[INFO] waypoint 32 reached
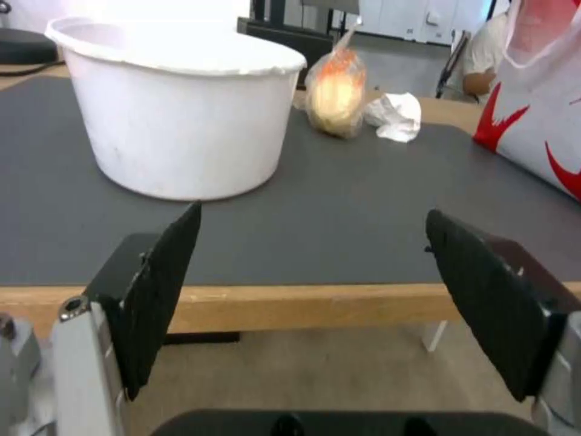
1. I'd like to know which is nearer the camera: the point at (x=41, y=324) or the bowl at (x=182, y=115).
point at (x=41, y=324)
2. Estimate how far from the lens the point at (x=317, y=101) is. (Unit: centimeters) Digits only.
40.2
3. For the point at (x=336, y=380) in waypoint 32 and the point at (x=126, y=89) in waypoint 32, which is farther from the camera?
point at (x=336, y=380) in waypoint 32
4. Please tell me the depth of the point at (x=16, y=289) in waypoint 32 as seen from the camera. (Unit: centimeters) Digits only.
15.6
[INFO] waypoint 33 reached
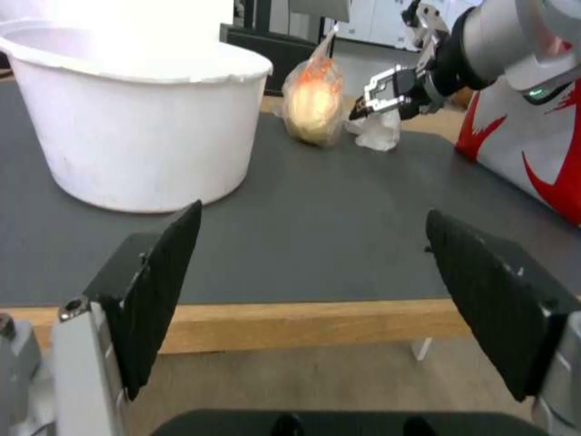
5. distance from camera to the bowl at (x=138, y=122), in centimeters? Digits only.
18.7
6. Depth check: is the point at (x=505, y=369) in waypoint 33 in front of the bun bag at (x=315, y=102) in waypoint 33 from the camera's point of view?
Yep.
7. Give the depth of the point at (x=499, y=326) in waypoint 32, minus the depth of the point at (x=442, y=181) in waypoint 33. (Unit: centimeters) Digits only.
-31.0
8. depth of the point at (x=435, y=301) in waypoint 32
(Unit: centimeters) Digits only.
20.3
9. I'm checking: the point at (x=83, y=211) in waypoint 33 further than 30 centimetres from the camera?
Nope.
